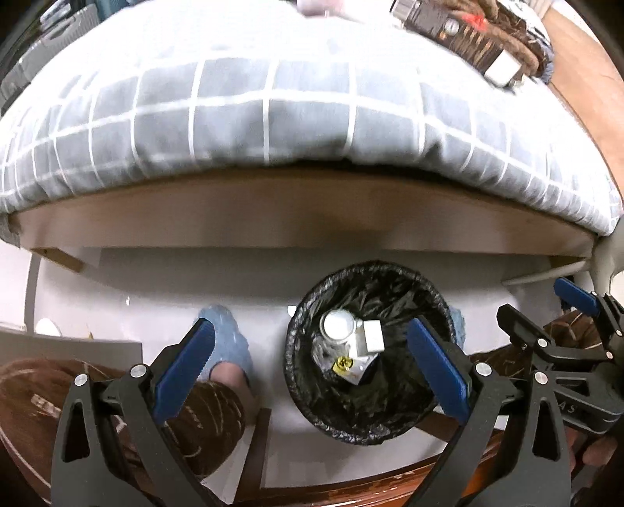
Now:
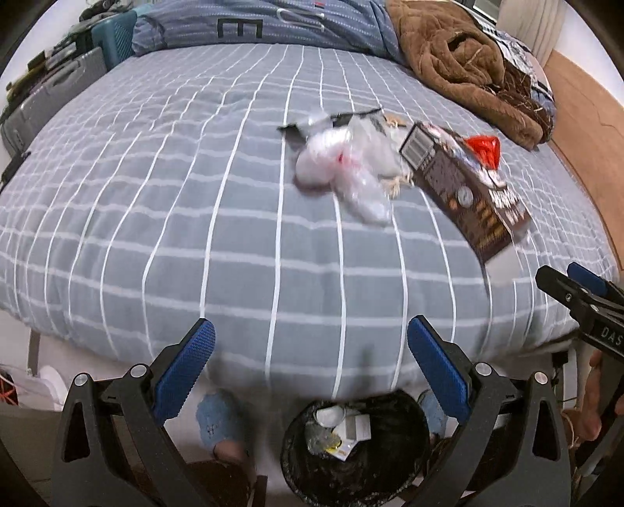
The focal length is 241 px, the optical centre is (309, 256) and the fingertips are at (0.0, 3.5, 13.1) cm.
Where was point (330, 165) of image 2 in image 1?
out of view
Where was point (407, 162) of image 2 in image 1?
[397, 17]
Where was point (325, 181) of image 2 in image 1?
[325, 4]
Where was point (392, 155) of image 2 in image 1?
[383, 9]
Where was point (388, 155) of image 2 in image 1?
[379, 11]
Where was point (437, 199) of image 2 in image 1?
[428, 36]
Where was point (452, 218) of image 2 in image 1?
[445, 46]
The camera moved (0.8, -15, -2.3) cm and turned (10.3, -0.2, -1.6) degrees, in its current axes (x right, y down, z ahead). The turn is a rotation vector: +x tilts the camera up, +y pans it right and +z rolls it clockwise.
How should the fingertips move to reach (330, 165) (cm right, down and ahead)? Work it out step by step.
Same point in image 1: out of view, so can't triangulate
Estimated depth: about 17.8 cm
Right of the camera: about 1.6 cm
Down from the camera: about -7.1 cm
From the fingertips = (right, down, depth) - fingertips = (1.6, -7.1, 17.8) - (0.0, 3.5, 13.1) = (1.6, -10.6, 4.7) cm
Would closing now pinch that exact spot? no
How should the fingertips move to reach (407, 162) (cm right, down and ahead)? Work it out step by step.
Same point in image 1: (397, 17)
Lens distortion: too large to triangulate
Estimated depth: about 23.4 cm
Right of the camera: about 10.8 cm
Down from the camera: about -10.3 cm
From the fingertips = (right, down, depth) - fingertips = (10.8, -10.3, 23.4) - (0.0, 3.5, 13.1) = (10.8, -13.8, 10.3) cm
Would closing now pinch that exact spot? no
